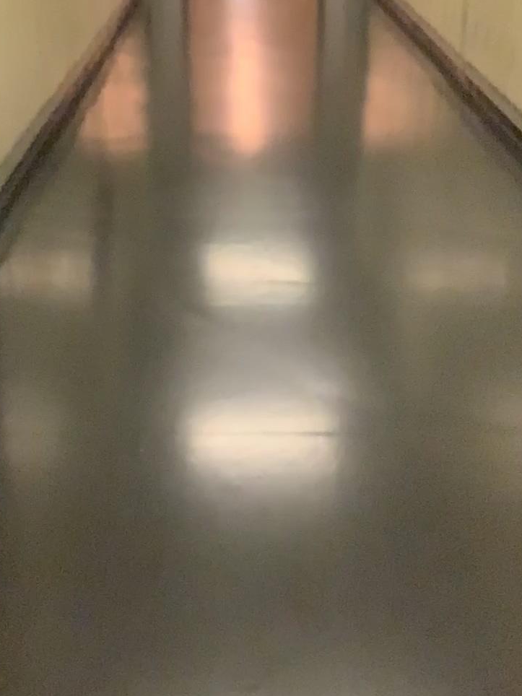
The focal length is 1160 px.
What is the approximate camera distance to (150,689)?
6.86ft

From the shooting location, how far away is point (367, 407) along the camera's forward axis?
309 cm

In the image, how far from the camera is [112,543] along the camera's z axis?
251cm

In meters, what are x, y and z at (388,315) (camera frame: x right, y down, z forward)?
(0.40, -0.10, 3.67)

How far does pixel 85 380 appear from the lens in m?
3.24

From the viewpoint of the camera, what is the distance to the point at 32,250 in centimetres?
421

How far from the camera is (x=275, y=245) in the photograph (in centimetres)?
428

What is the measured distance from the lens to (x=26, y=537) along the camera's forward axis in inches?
99.5

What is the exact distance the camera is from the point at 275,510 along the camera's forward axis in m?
2.64

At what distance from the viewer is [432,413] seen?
3065 millimetres

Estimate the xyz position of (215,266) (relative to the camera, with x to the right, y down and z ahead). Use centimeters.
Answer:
(-16, -29, 408)

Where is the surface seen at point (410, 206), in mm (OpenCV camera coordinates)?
(606, -571, 4716)
